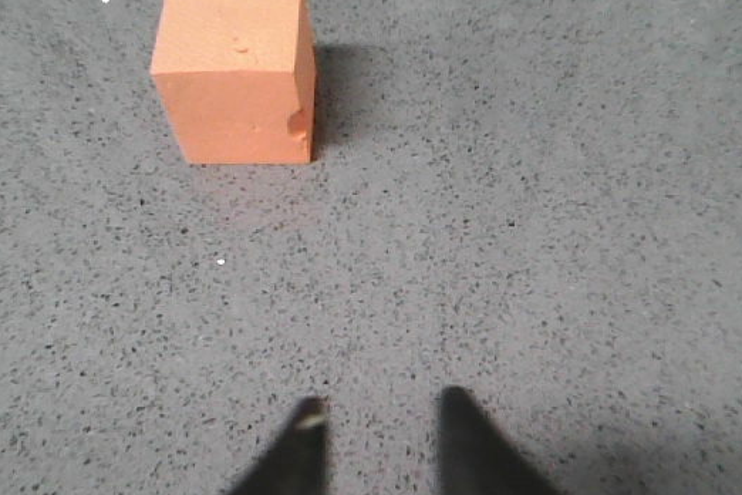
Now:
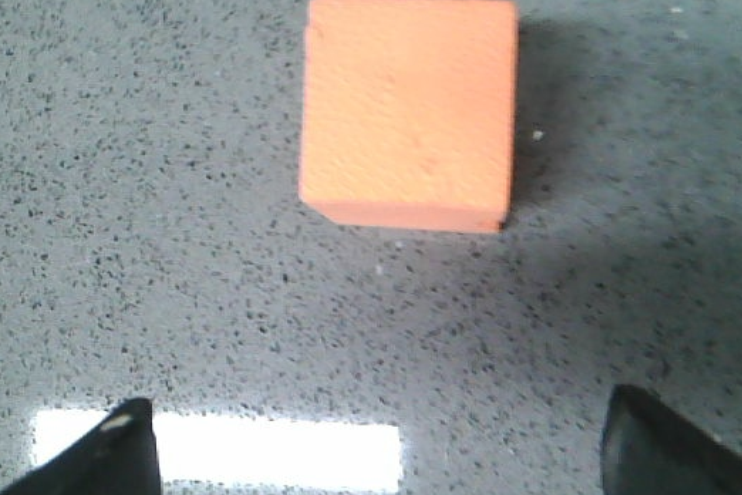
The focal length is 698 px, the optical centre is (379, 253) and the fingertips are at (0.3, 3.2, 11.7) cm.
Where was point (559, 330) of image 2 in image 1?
[356, 221]
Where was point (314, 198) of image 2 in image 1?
[160, 71]
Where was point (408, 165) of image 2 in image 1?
[228, 51]
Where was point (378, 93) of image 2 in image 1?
[210, 17]
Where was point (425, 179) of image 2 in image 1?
[239, 57]
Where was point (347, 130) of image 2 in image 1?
[187, 36]
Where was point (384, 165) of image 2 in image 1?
[211, 52]
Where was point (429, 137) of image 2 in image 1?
[244, 37]
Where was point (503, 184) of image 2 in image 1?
[292, 57]
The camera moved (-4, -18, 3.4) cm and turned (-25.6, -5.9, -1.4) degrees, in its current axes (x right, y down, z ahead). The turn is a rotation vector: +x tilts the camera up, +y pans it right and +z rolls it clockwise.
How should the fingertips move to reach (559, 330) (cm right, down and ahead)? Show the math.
Same point in image 1: (356, 221)
Lens distortion: small
With the camera's turn undone = (356, 221) rotated by (25.6, 5.9, 1.4) degrees = (436, -122)
Shift in y = -122 - 330 = -452 px
Pixels from centre = -122 - 253 = -375 px
Depth = (focal length * move down - pixels from centre * move ahead) / shift = (698 * (-18) - (-375) * 3.4) / (-452) = (-12564 - (-1275)) / (-452) = -11289 / (-452) = 25.0 cm
Right of the camera = (x - centre x) * depth / focal length = (559 - 379) * 25.0 / 698 = 6.4 cm
Down from the camera = (y - centre y) * depth / focal length = (330 - 253) * 25.0 / 698 = 2.8 cm
From the fingertips = (right, down, depth) - fingertips = (6.4, 2.8, 25.0) - (0.3, 3.2, 11.7) = (6.1, -0.4, 13.3) cm
Would the fingertips close on that exact spot? no
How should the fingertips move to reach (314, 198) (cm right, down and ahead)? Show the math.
Same point in image 1: (160, 71)
Lens distortion: small
With the camera's turn undone = (160, 71) rotated by (25.6, 5.9, 1.4) degrees = (201, -330)
Shift in y = -330 - 198 = -528 px
Pixels from centre = -330 - 253 = -583 px
Depth = (focal length * move down - pixels from centre * move ahead) / shift = (698 * (-18) - (-583) * 3.4) / (-528) = (-12564 - (-1982.2)) / (-528) = -10581.8 / (-528) = 20.0 cm
Right of the camera = (x - centre x) * depth / focal length = (314 - 379) * 20.0 / 698 = -1.9 cm
Down from the camera = (y - centre y) * depth / focal length = (198 - 253) * 20.0 / 698 = -1.6 cm
From the fingertips = (right, down, depth) - fingertips = (-1.9, -1.6, 20.0) - (0.3, 3.2, 11.7) = (-2.2, -4.8, 8.3) cm
Would the fingertips close on that exact spot? no
